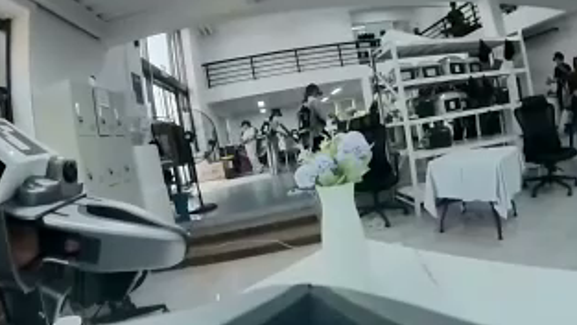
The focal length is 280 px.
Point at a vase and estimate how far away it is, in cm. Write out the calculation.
Position in the image: (343, 242)
Edge pixels: (320, 239), (366, 236)
Size in the image = √((366 - 320)² + (239 - 236)²) = 46 px
True size ≈ 9.4 cm
Depth = focal length · true size / size in the image = 280 · 9.4 / 46 = 57.2 cm
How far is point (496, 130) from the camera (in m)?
3.56
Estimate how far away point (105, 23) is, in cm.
271.0
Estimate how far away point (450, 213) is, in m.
2.75
